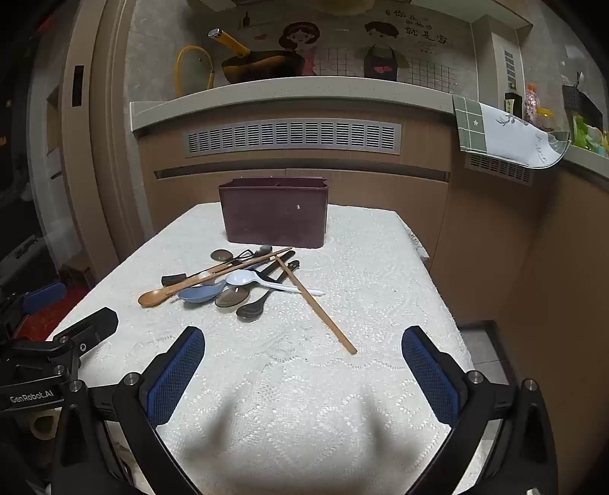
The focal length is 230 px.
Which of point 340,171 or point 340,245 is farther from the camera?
point 340,171

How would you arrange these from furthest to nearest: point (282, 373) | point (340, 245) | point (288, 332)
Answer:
point (340, 245) → point (288, 332) → point (282, 373)

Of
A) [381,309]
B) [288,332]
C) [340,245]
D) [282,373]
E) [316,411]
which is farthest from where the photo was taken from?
[340,245]

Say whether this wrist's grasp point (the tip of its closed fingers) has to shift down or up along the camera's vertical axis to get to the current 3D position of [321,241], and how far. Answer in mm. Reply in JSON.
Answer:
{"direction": "up", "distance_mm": 66}

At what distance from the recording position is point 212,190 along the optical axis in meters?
0.631

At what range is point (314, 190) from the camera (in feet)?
1.136

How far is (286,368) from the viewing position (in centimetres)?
20.1

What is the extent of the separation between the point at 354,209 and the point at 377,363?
0.436 metres

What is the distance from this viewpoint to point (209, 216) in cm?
54.1

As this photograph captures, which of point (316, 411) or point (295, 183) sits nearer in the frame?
point (316, 411)

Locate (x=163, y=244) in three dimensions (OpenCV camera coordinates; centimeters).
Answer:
(-28.5, -2.8, 41.9)

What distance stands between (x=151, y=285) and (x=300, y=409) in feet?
0.926

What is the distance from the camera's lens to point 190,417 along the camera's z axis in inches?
5.84

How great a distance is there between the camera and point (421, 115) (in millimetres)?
446

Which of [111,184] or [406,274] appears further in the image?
[111,184]

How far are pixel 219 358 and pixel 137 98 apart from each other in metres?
0.833

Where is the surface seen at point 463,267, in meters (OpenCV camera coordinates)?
(0.517, 0.028, 0.628)

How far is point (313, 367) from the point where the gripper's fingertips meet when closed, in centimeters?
9.8

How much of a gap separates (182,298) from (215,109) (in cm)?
52.3

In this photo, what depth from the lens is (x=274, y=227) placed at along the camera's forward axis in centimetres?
38.9

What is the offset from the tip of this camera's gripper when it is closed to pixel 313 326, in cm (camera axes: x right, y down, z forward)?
(1.0, 3.8, 11.8)

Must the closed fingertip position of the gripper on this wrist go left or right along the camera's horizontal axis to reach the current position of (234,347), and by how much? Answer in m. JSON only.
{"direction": "left", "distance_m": 0.071}

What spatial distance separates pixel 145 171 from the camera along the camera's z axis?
0.620 meters

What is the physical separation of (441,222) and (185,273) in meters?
0.631

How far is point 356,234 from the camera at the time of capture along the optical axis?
44.6 centimetres

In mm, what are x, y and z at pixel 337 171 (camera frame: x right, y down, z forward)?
(88, -219, 559)

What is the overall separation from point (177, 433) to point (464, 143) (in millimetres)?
699
